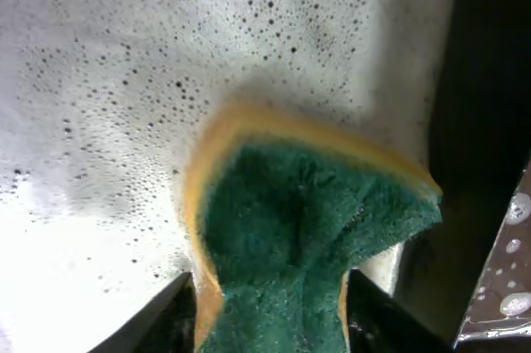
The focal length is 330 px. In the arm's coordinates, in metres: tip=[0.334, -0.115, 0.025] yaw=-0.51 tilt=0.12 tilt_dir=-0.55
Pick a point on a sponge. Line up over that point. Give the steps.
Sponge: pixel (302, 223)
Spot straight below the gripper: (270, 288)
Offset right in the image ≈ 0.009 m
Offset up in the image ≈ 0.021 m
Image right, in the arm's axes = (cos(yaw), sin(yaw)) = (cos(-0.51), sin(-0.51)) = (0.873, -0.488)
Image up, in the arm's axes = (-sin(yaw), cos(yaw)) = (0.488, 0.873)
Move = offset right × image right + offset up × image up = 0.009 × (0.873, -0.488) + 0.021 × (0.488, 0.873) = (0.018, 0.014) m
New position = tip + move = (0.334, -0.115) + (0.018, 0.014) = (0.352, -0.101) m
Distance to move = √(0.018² + 0.014²) = 0.023 m
Lined up before the move (within 0.02 m)? 0.023 ≥ 0.02, so no
